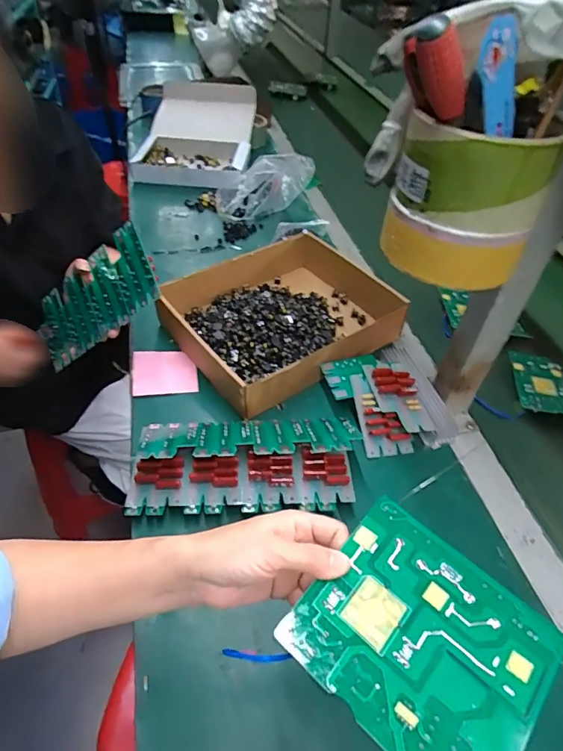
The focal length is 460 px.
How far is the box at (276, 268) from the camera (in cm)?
69.5
